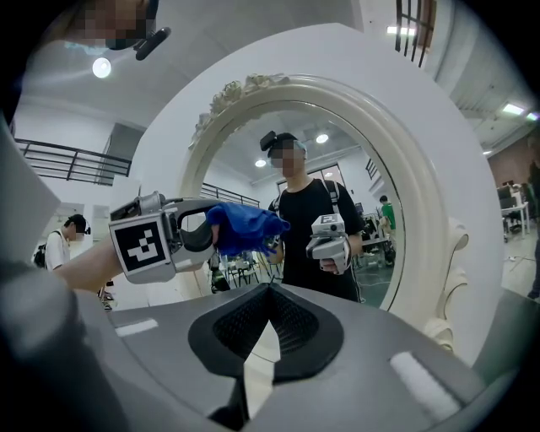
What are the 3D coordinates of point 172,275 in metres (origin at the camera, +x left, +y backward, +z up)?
(0.118, -0.126, -0.070)

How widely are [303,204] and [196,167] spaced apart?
0.46 m

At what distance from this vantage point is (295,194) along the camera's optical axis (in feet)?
2.00

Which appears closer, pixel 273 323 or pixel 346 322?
pixel 346 322

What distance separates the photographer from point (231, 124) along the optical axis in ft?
0.96

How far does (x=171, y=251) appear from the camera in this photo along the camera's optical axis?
0.14 m

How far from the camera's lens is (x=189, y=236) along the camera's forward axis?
17.0cm

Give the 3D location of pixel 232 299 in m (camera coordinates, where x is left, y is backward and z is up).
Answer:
(0.024, -0.074, -0.053)

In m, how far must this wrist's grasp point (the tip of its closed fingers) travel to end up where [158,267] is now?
0.12

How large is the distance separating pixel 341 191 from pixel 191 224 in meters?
0.63

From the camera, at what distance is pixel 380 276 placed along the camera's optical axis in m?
2.12

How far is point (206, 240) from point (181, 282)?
0.26 meters

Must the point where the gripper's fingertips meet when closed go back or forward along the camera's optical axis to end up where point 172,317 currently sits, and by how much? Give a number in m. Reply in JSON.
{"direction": "back", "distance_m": 0.062}

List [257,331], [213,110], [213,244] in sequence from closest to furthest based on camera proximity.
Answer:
[257,331]
[213,244]
[213,110]

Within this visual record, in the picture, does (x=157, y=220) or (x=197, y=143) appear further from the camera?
(x=197, y=143)

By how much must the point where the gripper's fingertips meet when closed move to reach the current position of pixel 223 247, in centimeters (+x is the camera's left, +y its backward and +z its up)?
(6.4, -7.9, 0.8)

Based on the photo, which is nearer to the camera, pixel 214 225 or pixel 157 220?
pixel 157 220

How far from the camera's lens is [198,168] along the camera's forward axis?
13.15 inches

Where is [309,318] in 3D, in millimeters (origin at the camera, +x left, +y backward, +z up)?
(-22, -59, -57)

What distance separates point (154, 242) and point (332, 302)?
0.583ft

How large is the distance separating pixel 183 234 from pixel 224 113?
1.011 feet

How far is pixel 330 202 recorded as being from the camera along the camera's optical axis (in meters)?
0.56

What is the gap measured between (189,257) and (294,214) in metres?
0.50

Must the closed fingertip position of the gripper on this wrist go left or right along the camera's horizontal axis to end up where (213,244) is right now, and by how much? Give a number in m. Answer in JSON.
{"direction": "left", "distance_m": 0.075}

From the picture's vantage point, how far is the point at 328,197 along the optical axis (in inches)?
22.08

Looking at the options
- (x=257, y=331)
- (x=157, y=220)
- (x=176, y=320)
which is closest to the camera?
(x=176, y=320)

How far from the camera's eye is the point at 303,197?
0.59 metres
